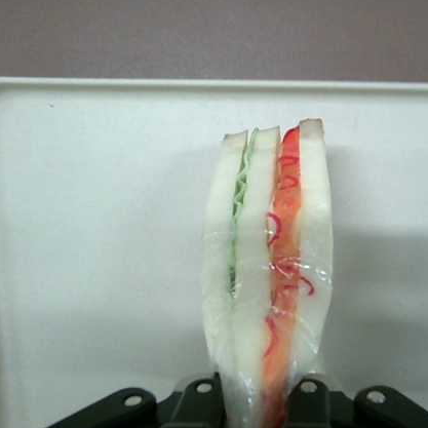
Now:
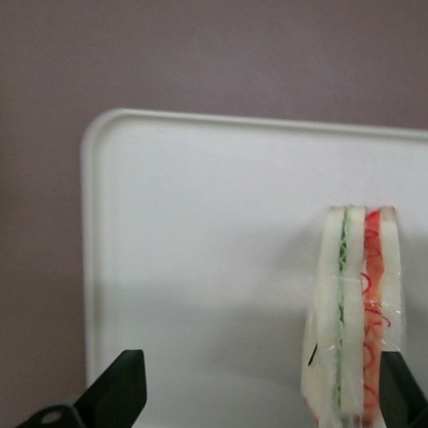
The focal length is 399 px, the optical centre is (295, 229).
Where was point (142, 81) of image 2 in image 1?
[19, 42]
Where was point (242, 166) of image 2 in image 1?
[154, 141]
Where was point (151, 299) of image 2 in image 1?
[58, 312]
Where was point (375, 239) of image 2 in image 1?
moved
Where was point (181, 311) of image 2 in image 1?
[96, 324]
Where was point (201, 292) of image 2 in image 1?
[119, 298]
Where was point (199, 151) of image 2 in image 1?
[99, 126]
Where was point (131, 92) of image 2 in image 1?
[7, 57]
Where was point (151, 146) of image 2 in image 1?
[39, 123]
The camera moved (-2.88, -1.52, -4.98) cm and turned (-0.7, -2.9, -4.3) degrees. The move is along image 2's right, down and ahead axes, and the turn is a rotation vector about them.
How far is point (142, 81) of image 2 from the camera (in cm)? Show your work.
Match in image 1: (19, 42)
Lens distortion: small
Without the rotation = (19, 42) rotated by (0.7, 2.9, 4.3) degrees = (61, 23)
Parallax in x = 61 − 142 = -81 px
Pixels from centre = 61 − 295 = -234 px
Depth = (focal length × move right − pixels from centre × move ahead) ÷ parallax = (399 × (-2.88) − (-234) × (-4.98)) ÷ (-81) = (-1149.12 − 1165.32) ÷ (-81) = -2314.44 ÷ (-81) = 28.6 cm
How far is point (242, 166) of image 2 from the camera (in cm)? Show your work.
Match in image 1: (154, 141)
Lens distortion: small
Without the rotation = (154, 141) rotated by (0.7, 2.9, 4.3) degrees = (183, 128)
Parallax in x = 183 − 242 = -59 px
Pixels from centre = 183 − 295 = -112 px
Depth = (focal length × move right − pixels from centre × move ahead) ÷ parallax = (399 × (-2.88) − (-112) × (-4.98)) ÷ (-59) = (-1149.12 − 557.76) ÷ (-59) = -1706.88 ÷ (-59) = 28.9 cm
